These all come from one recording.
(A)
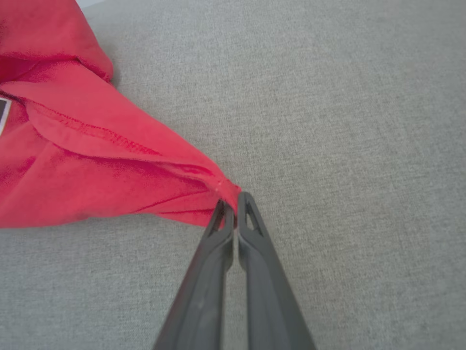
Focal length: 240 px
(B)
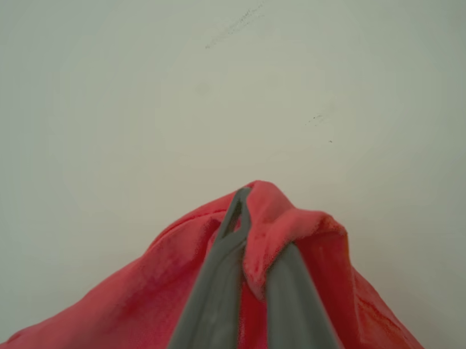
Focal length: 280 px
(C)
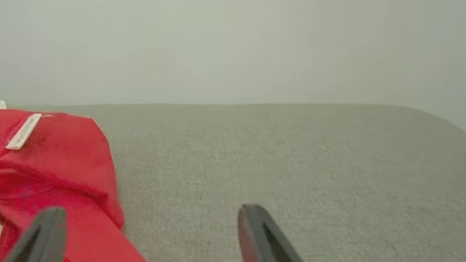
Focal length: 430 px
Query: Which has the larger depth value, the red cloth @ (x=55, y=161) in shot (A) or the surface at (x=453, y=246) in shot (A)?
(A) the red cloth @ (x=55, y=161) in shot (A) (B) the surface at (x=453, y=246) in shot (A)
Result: A
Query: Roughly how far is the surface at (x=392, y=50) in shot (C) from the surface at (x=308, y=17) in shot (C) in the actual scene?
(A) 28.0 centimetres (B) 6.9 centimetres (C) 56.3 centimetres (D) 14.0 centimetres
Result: D
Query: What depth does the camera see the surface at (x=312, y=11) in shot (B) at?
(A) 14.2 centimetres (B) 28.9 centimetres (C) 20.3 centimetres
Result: B
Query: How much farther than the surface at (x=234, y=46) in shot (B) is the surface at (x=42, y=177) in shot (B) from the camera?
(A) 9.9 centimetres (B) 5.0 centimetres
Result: A
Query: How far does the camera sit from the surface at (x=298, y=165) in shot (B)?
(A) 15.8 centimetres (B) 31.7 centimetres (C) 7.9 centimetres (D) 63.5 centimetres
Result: B
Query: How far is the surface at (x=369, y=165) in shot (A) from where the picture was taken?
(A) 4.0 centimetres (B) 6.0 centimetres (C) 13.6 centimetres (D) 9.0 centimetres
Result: C
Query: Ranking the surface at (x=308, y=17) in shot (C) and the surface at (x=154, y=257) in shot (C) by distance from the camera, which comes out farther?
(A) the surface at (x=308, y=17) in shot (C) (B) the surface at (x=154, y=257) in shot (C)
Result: A
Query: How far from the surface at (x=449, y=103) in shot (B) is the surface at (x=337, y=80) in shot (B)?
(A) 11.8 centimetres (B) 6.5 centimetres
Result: A
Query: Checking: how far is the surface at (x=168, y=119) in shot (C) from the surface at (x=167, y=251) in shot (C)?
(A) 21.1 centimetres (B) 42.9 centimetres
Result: A
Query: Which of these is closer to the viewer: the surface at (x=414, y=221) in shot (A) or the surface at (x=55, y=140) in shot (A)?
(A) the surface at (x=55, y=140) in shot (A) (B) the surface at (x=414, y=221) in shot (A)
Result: B
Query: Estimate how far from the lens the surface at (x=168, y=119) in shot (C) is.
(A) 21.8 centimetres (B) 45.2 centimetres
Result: B
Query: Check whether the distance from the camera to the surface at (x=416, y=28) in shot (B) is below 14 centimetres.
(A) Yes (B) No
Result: B
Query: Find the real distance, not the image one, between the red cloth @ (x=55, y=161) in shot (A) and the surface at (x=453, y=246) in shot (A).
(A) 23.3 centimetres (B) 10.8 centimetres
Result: A
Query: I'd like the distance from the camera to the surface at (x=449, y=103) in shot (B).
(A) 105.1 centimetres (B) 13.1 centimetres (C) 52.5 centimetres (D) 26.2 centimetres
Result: D
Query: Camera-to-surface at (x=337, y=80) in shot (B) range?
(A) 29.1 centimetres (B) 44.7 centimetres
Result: A
